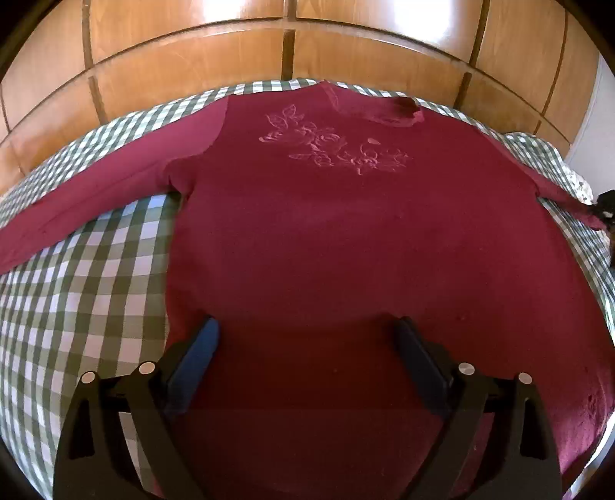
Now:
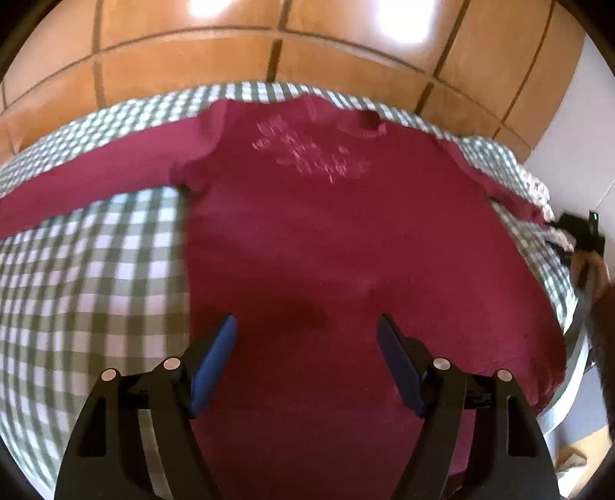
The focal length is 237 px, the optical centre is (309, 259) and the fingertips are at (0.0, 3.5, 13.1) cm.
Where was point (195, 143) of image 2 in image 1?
[192, 142]
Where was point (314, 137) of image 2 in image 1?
[337, 128]
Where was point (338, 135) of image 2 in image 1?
[366, 125]
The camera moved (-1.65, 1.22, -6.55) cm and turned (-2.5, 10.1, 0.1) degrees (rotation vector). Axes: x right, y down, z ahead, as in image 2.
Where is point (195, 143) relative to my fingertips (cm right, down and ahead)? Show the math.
Same point in image 1: (192, 142)
Lens distortion: large, but it has little effect on this depth
Corrected for the turn = (192, 142) rotated by (2.5, -10.1, -0.1) degrees = (130, 115)
Shift in x = 130 - 195 = -65 px
Pixels from centre = 130 - 309 = -179 px
Depth = (focal length * move right - pixels from centre * move ahead) / shift = (237 * (-1.65) - (-179) * (-6.55)) / (-65) = (-391.05 - 1172.45) / (-65) = -1563.5 / (-65) = 24.1 cm
Right of the camera ~ -14.0 cm
Down from the camera ~ -14.3 cm
Offset = (right, down, depth) - fingertips = (-14.0, -14.3, 24.1) - (0.0, 3.5, 13.1) = (-14.0, -17.8, 11.0) cm
Between the fingers? no
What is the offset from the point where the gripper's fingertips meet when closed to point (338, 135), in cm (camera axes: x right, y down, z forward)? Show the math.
Same point in image 1: (366, 125)
Lens distortion: too large to triangulate
Depth ~ 29.2 cm
Right of the camera ~ 4.1 cm
Down from the camera ~ -16.9 cm
Offset = (right, down, depth) - fingertips = (4.1, -16.9, 29.2) - (0.0, 3.5, 13.1) = (4.1, -20.4, 16.1) cm
Between the fingers? no
